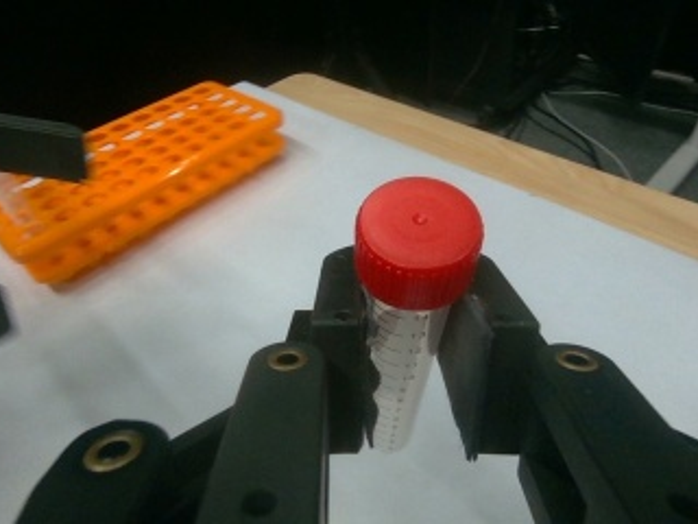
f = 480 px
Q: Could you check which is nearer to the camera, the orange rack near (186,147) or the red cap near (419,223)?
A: The nearer one is the red cap.
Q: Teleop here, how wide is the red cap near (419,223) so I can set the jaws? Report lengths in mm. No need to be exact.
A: About 20 mm, judging by the image.
